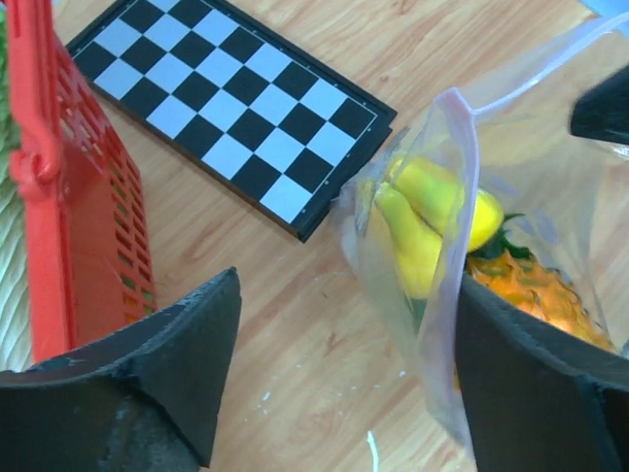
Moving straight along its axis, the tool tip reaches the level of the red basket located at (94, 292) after 5.5 cm.
